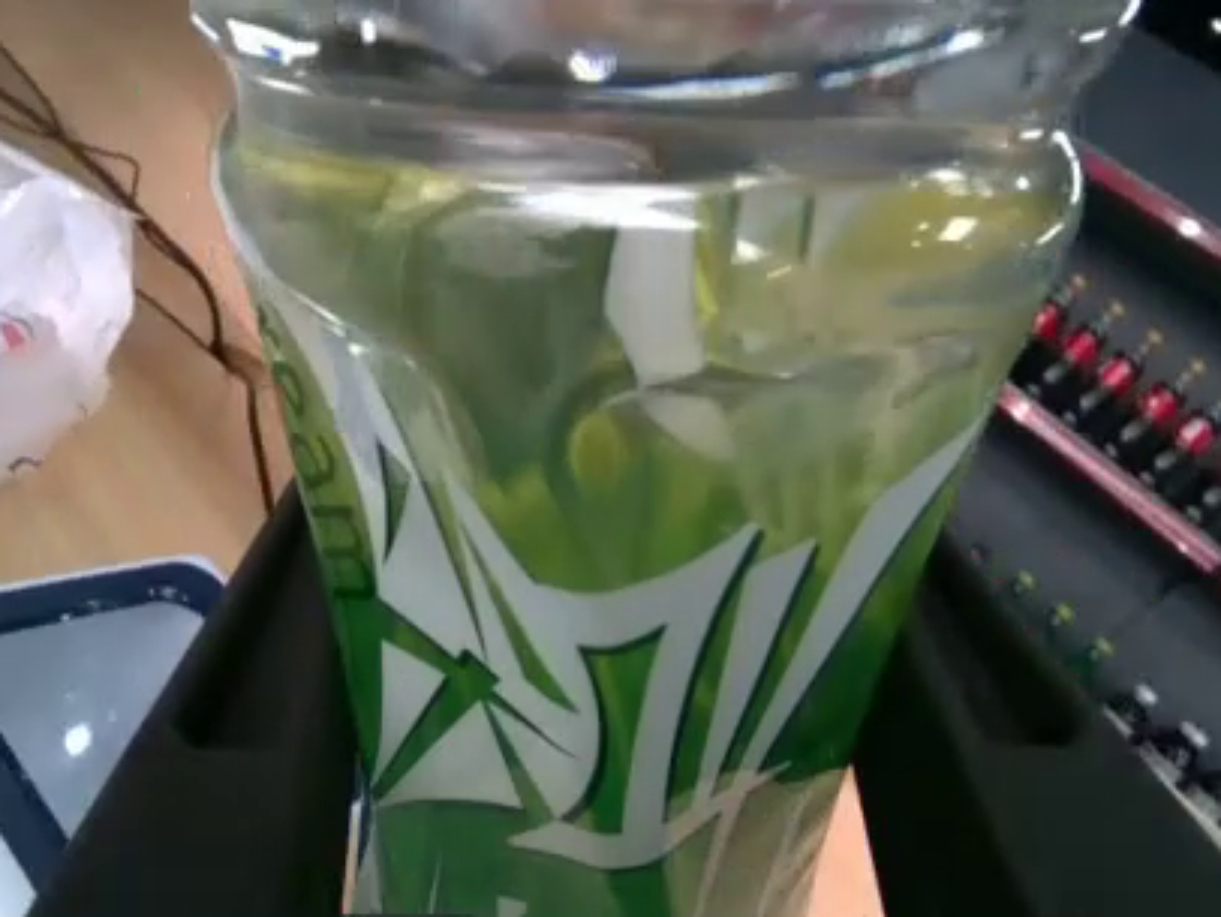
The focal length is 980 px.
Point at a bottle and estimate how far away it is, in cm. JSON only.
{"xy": [1144, 431], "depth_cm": 184.8}
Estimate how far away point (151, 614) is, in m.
0.265
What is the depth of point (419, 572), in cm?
8.0
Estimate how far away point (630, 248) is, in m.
0.065
